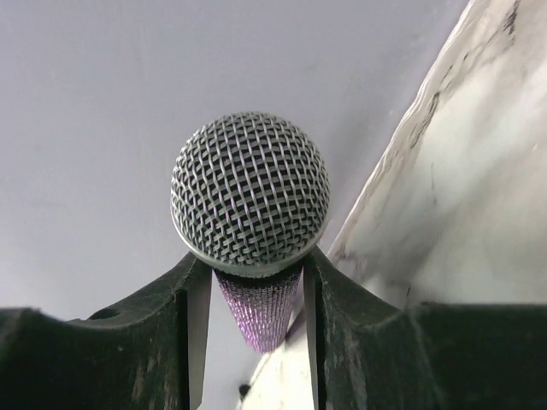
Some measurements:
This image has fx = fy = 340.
the surface at column 52, row 55 range from camera - 13.2 centimetres
foreground pick, the surface at column 113, row 254 vs the surface at column 338, row 247 - The surface at column 338, row 247
closest between the surface at column 505, row 172 and the surface at column 189, row 47 - The surface at column 505, row 172
